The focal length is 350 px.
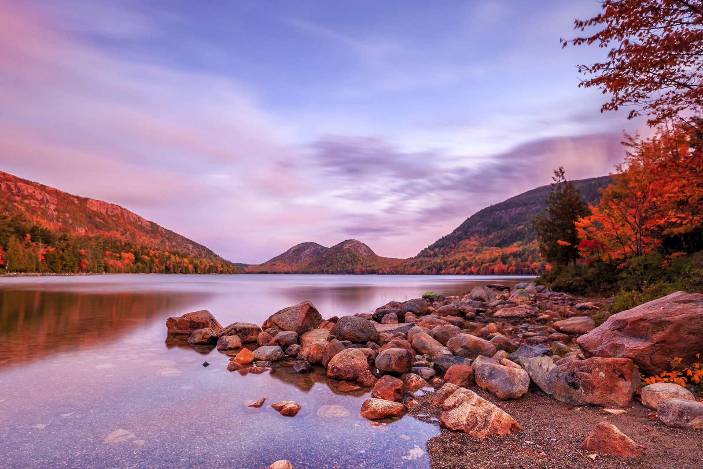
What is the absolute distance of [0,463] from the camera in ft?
17.1

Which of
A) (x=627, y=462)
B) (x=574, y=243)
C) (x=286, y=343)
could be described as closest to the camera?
(x=627, y=462)

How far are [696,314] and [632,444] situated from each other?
4529 millimetres

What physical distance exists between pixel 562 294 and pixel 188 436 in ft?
105

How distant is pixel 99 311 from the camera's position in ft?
88.1

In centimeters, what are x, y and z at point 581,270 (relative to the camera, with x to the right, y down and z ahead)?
(2147, 344, 3562)

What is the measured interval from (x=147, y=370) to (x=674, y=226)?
2895 cm

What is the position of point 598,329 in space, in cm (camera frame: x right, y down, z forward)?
(660, 257, 1026)

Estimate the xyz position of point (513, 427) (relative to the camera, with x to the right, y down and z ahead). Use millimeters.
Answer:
(2927, 3581, 6831)

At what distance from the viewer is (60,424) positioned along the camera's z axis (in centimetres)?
682

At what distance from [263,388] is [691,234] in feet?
96.1

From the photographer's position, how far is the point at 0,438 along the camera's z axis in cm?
603

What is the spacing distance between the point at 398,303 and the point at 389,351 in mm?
19765

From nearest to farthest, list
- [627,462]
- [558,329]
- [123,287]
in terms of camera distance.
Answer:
[627,462] < [558,329] < [123,287]

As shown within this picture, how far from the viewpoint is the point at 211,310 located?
30.6 meters

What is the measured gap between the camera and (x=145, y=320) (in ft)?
76.4

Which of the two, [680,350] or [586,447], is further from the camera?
[680,350]

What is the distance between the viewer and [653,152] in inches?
973

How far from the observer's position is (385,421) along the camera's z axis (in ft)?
24.8

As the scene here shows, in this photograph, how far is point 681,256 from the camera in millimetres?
23505

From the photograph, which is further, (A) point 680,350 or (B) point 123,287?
(B) point 123,287

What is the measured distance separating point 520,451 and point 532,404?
2.53 m

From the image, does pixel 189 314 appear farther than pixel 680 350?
Yes
